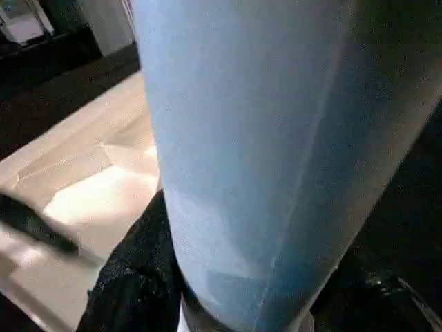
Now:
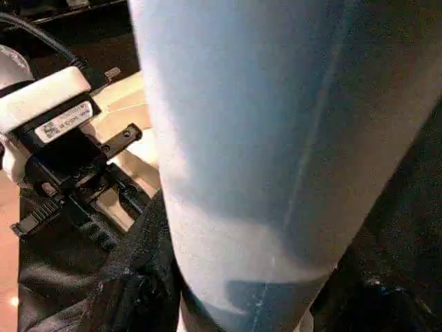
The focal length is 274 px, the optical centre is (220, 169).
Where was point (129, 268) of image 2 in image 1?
on the gripper
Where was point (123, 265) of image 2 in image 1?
on the gripper
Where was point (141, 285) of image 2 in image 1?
on the gripper
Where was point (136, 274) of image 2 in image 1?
on the gripper
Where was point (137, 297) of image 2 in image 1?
on the gripper
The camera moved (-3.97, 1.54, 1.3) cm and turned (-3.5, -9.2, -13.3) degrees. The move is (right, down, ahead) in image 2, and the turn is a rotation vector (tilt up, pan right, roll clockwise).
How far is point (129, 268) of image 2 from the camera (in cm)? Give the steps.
Same point in image 1: it moves with the camera, so can't triangulate
Depth ~ 6.9 cm
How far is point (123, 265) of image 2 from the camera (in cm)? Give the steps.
Same point in image 1: it moves with the camera, so can't triangulate
Depth ~ 6.9 cm
